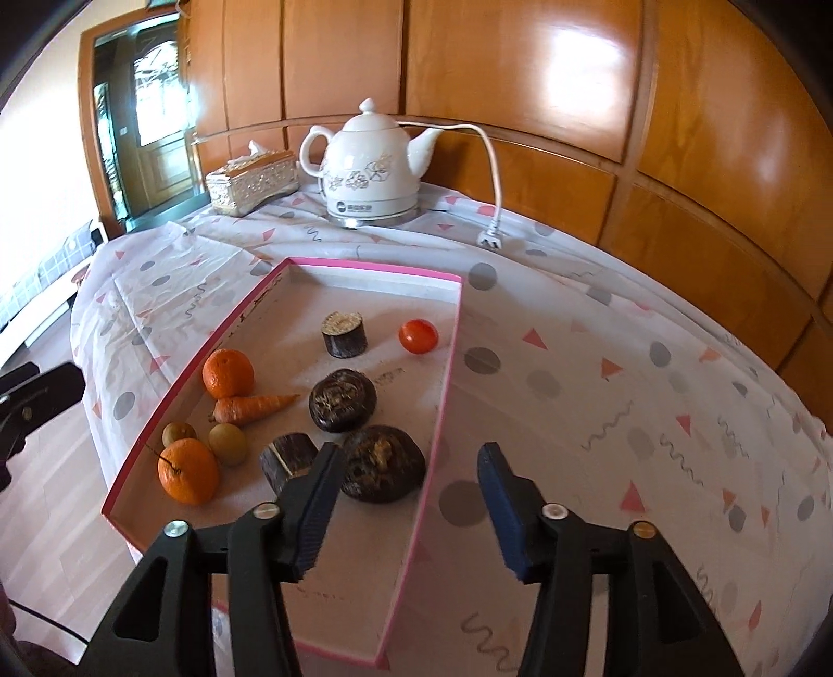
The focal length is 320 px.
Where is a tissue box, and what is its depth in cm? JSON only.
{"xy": [253, 180], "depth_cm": 49.2}
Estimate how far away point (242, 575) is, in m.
0.05
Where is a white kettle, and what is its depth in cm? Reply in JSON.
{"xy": [373, 172], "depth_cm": 38.1}
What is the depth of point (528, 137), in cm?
35.8
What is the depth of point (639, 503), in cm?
17.4
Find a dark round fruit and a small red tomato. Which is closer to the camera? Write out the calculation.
Dark round fruit: at (383, 469), depth ≈ 16.1 cm
Small red tomato: at (418, 336), depth ≈ 24.4 cm
Depths: 16.1 < 24.4
Answer: dark round fruit
